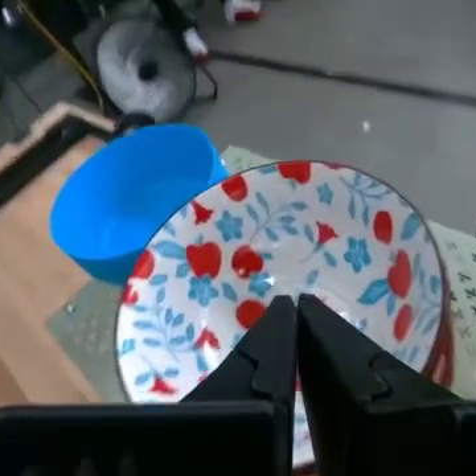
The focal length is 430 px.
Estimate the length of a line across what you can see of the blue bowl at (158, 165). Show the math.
Physical size: about 11.9 cm
Opposite edges: (71, 257), (194, 127)
Size in the image = sqrt((194 - 71)^2 + (257 - 127)^2) = 179 px
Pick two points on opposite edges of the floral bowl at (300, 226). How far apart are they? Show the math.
Physical size: about 11.8 cm
Opposite edges: (124, 289), (442, 267)
Size in the image = sqrt((442 - 124)^2 + (289 - 267)^2) = 319 px
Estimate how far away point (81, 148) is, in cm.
77.3
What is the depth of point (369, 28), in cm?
227.8
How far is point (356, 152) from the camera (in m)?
1.71
